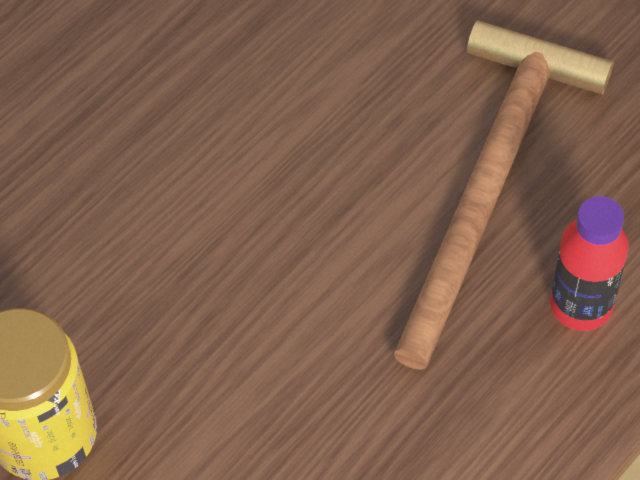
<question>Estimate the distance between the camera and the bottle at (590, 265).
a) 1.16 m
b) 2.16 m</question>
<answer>a</answer>
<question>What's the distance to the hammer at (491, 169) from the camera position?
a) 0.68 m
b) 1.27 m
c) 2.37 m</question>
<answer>b</answer>
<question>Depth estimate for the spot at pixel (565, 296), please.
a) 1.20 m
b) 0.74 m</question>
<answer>a</answer>
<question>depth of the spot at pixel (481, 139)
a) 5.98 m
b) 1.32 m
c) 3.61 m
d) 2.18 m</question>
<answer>b</answer>
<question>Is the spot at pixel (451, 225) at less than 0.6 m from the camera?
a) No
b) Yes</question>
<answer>a</answer>
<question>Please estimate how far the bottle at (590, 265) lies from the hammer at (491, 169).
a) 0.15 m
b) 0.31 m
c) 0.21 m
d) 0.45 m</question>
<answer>a</answer>
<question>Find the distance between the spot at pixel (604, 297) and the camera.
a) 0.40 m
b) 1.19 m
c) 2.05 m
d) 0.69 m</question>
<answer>b</answer>
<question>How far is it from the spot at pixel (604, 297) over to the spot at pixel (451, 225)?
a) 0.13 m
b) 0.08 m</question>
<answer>a</answer>
